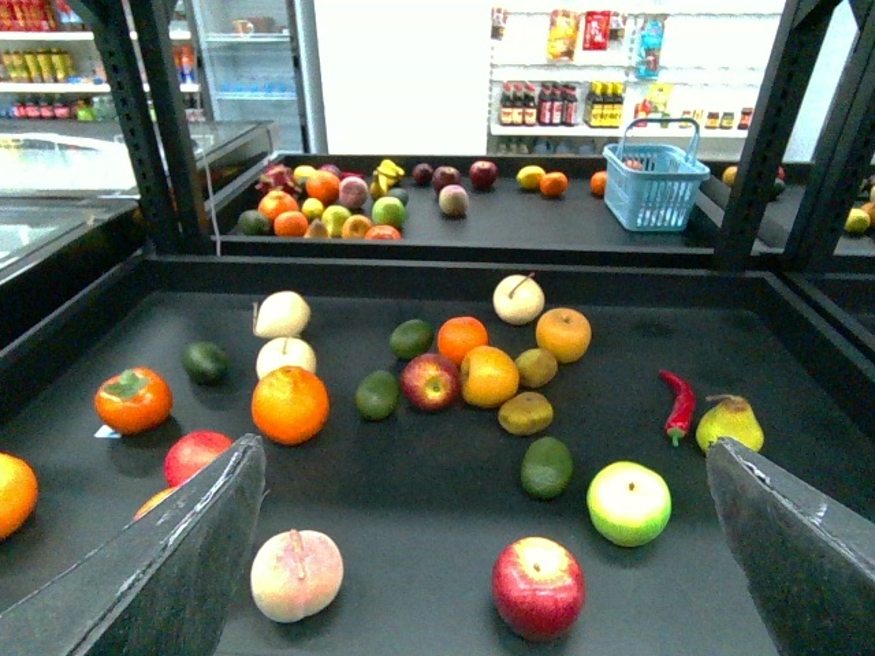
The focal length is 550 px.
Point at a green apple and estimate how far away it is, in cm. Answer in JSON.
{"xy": [628, 502], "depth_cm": 55.7}
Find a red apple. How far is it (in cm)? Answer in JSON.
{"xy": [539, 586], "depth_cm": 47.2}
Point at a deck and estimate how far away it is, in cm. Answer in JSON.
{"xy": [412, 504], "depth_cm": 62.4}
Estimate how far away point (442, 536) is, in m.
0.587
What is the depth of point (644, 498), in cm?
55.7
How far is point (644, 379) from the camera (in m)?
0.829
